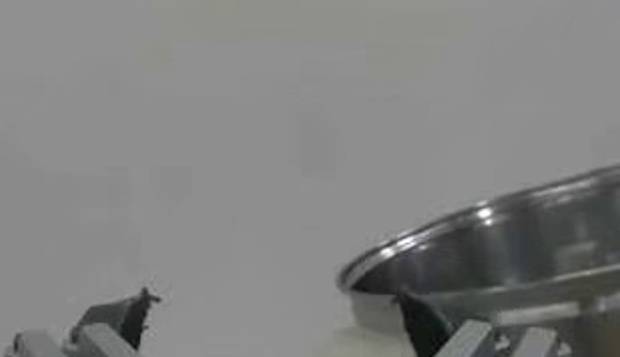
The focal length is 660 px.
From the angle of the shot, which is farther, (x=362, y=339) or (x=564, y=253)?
(x=564, y=253)

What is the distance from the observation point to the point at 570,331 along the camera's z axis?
279 millimetres

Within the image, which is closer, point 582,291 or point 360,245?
point 582,291

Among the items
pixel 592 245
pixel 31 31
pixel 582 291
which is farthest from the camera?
pixel 31 31

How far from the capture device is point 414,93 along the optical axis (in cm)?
71.5

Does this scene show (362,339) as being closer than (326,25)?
Yes

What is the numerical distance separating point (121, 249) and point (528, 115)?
46.2 cm

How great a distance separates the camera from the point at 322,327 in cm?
69.9

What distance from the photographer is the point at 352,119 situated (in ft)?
2.294

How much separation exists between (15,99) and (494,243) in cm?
45.2

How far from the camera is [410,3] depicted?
2.329ft

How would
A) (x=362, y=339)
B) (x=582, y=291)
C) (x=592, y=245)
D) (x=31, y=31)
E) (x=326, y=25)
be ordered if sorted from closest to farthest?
(x=582, y=291) < (x=362, y=339) < (x=592, y=245) < (x=31, y=31) < (x=326, y=25)

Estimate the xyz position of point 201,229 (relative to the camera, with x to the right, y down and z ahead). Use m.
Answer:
(-0.111, 0.051, 0.665)

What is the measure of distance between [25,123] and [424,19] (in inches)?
16.79

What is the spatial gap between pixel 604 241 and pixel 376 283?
18.9cm

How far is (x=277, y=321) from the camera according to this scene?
68.7 cm

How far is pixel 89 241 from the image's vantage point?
63.7 cm

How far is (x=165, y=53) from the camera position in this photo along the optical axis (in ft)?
2.117

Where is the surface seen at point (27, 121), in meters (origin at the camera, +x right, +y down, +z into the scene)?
(-0.276, -0.056, 0.615)

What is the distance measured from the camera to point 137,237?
0.648 meters

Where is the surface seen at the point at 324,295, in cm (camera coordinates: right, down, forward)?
(1.2, 12.1, 69.9)

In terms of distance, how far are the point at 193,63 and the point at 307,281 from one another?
25.3cm

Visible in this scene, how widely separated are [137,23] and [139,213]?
7.46 inches
